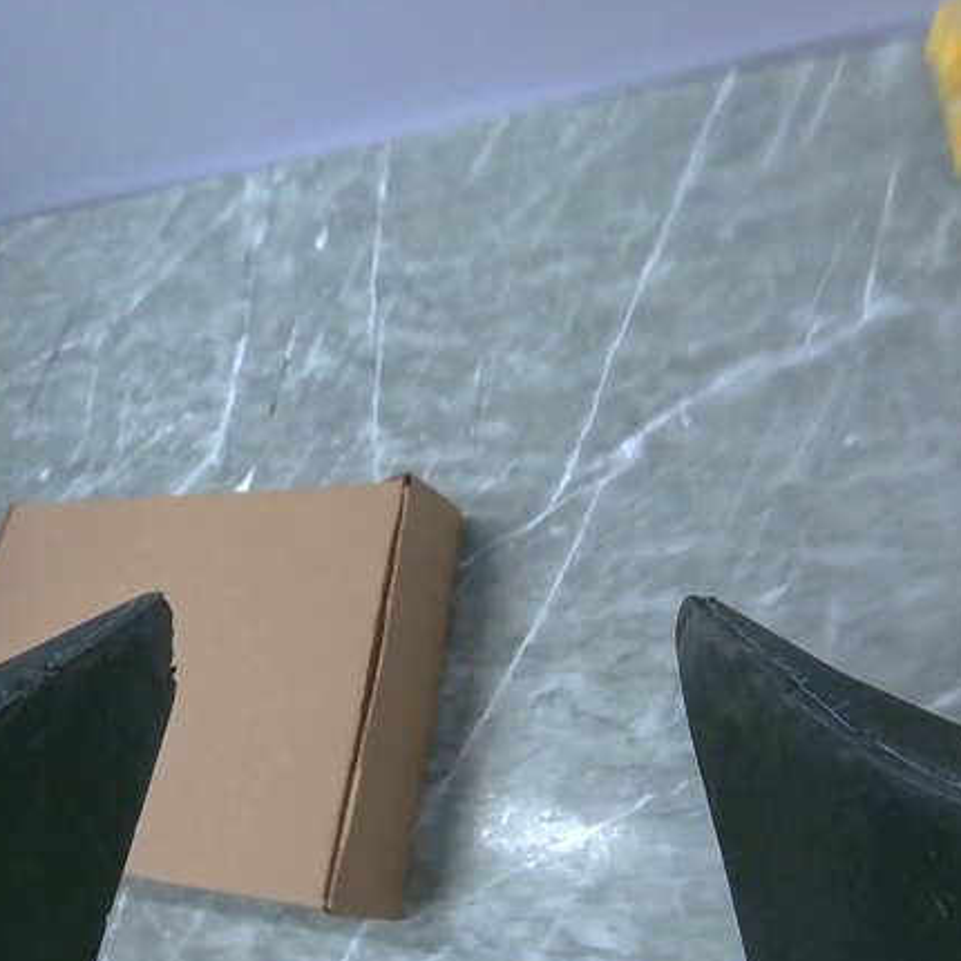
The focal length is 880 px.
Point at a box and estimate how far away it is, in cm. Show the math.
Pixel: (311, 595)
Edges: (154, 878), (215, 494)
Apparent size = sqrt((215 - 154)^2 + (878 - 494)^2) = 389 px
Physical size ≈ 17.8 cm
Depth = focal length * physical size / apparent size = 880 * 17.8 / 389 = 40.3 cm
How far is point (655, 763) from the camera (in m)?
0.369
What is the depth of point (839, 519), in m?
0.388
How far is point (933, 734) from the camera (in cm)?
8.7
